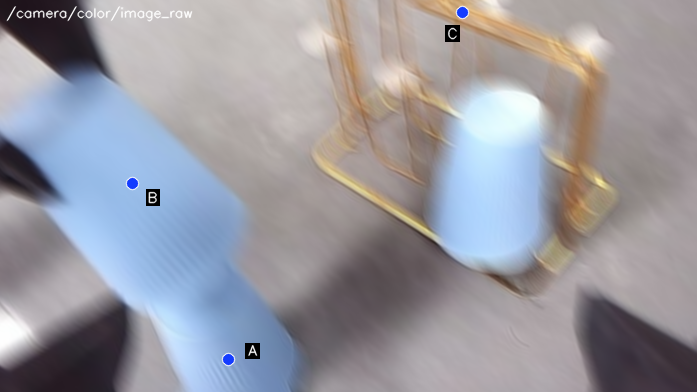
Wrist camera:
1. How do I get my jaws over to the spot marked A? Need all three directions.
left by 7.8 cm, down by 18.9 cm, forward by 22.9 cm
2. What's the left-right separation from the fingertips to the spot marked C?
right by 7.1 cm
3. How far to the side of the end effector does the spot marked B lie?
left by 9.9 cm
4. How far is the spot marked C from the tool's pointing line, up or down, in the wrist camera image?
up by 0.4 cm
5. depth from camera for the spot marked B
29.3 cm
